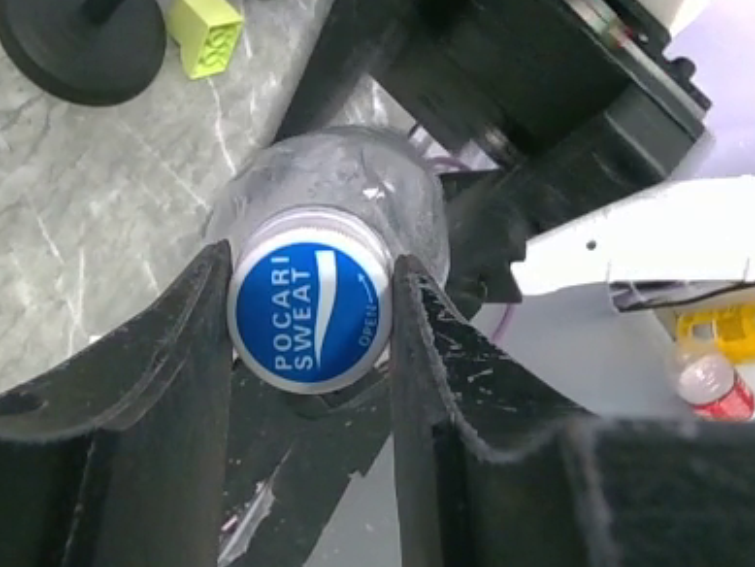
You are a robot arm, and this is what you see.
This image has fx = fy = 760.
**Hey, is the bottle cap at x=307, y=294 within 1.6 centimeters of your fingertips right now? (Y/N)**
N

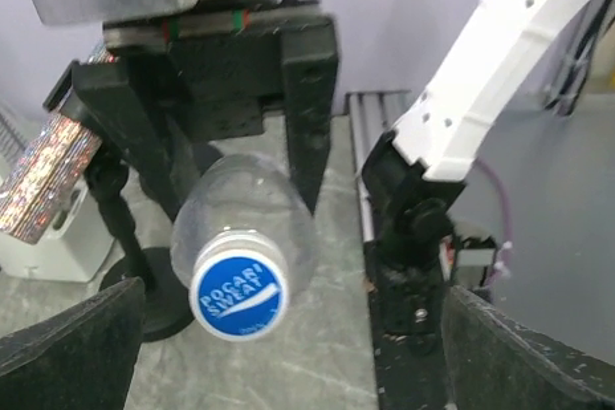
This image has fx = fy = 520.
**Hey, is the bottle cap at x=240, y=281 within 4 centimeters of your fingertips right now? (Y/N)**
Y

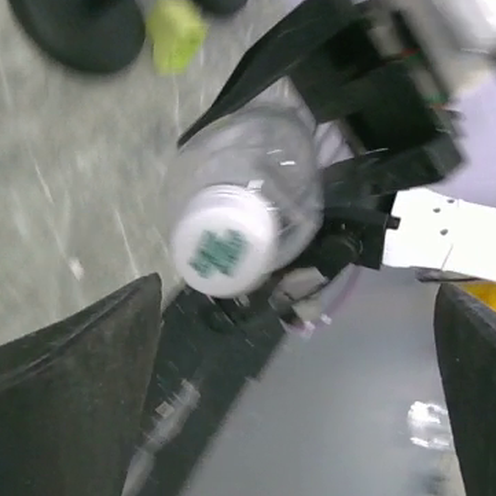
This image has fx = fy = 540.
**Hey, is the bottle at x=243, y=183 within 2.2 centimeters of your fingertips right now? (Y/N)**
N

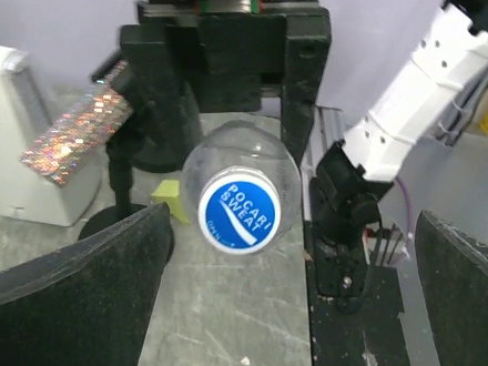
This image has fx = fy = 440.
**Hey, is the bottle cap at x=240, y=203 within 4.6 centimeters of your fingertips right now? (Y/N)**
Y

